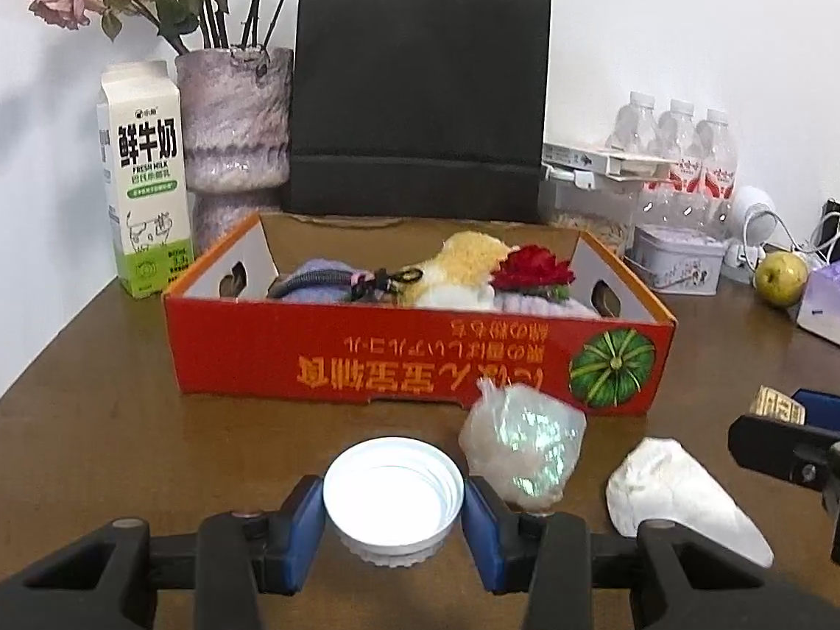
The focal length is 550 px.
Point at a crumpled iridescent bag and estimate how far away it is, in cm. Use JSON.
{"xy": [520, 446], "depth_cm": 23.8}
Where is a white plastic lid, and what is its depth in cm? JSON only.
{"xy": [393, 498], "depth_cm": 14.6}
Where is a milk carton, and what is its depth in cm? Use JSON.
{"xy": [144, 188], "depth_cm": 46.2}
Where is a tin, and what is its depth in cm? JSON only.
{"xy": [673, 260], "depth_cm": 55.2}
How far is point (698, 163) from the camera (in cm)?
58.8
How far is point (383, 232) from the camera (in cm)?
51.6
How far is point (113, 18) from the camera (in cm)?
37.8
